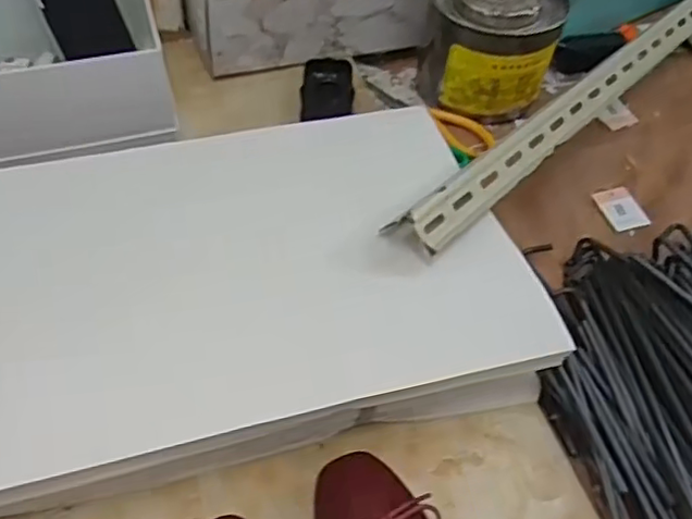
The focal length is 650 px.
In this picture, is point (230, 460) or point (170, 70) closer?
point (230, 460)

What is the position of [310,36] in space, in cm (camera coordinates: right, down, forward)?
(-3.9, -23.5, 70.2)

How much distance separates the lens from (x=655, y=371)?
19.69 inches

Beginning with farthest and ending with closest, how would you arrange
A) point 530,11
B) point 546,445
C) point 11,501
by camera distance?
point 530,11 > point 546,445 > point 11,501

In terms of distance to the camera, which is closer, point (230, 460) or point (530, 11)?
point (230, 460)

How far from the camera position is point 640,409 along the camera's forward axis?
18.83 inches

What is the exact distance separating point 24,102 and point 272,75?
0.847 ft

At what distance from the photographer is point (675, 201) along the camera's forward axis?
668mm

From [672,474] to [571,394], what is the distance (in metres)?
0.079

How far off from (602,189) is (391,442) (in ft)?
1.208

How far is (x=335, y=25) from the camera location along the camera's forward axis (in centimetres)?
70.2

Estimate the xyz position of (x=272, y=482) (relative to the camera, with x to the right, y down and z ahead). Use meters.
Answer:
(-0.051, 0.153, 0.440)

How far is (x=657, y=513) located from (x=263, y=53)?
543mm

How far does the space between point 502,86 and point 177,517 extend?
0.495 metres

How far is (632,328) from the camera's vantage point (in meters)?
0.530

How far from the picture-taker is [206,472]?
44.1 cm

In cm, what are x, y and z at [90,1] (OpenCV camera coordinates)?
(-24.8, -25.0, 62.9)

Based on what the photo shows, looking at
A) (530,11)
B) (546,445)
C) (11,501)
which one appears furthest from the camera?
(530,11)

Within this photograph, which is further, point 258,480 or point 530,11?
point 530,11

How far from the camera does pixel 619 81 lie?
2.163 ft

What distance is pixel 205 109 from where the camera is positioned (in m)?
0.667

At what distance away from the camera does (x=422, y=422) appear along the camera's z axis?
47.5cm

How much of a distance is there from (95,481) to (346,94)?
0.444 metres
